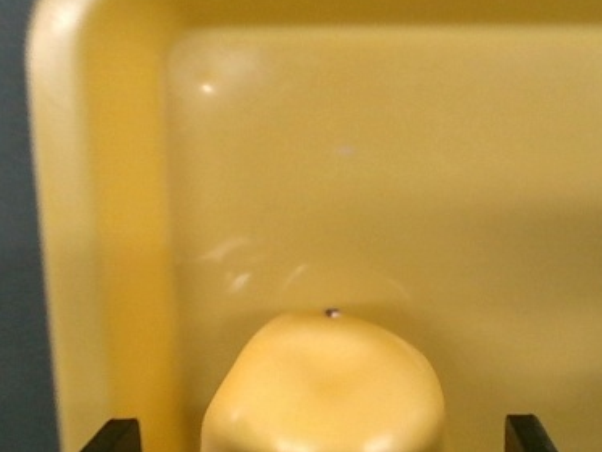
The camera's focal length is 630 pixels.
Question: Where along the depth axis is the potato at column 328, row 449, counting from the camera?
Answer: About 5.9 inches

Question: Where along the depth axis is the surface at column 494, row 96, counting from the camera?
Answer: About 7.0 inches

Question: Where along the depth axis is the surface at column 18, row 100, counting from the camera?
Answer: About 7.7 inches

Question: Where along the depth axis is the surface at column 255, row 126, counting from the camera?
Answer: About 7.3 inches

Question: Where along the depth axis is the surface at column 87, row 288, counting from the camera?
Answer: About 6.8 inches

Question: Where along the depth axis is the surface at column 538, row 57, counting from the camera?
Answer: About 6.9 inches

